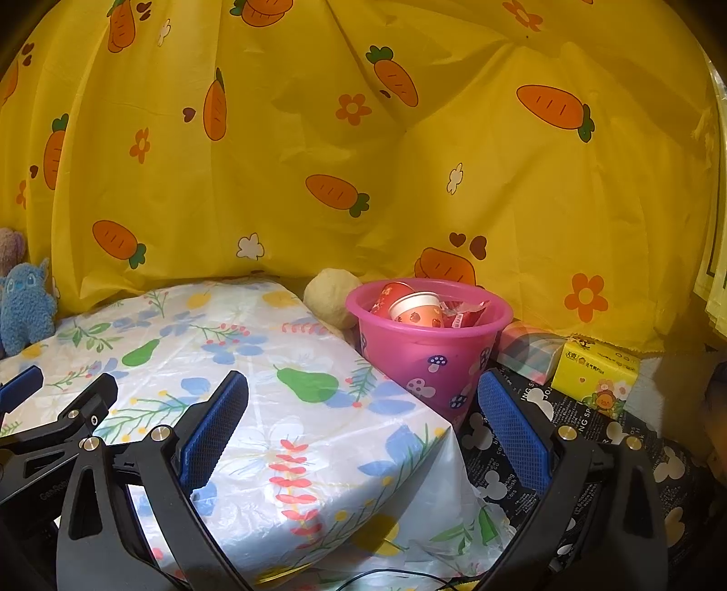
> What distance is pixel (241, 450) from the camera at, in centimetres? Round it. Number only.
22
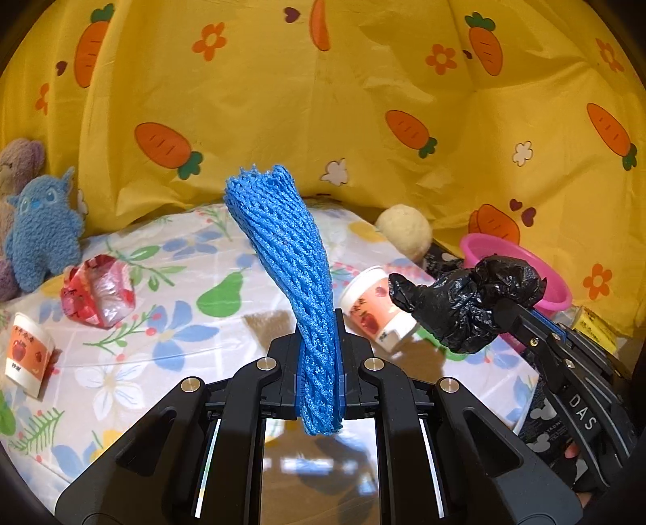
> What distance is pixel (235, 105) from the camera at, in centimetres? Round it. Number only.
36
